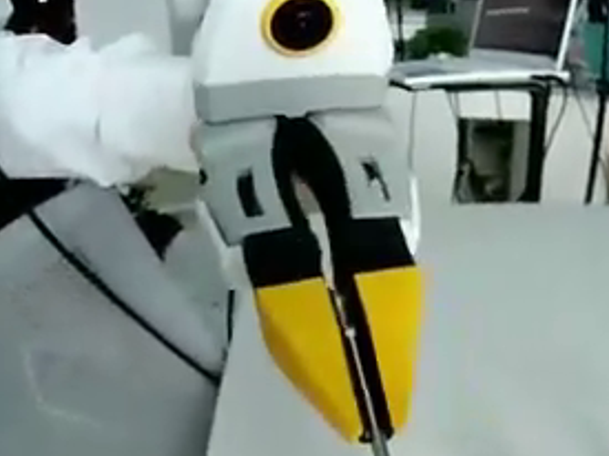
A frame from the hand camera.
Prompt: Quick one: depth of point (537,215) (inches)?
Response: Somewhere near 21.6 inches.

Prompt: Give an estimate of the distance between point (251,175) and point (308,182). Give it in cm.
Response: Somewhere around 3.3 centimetres.

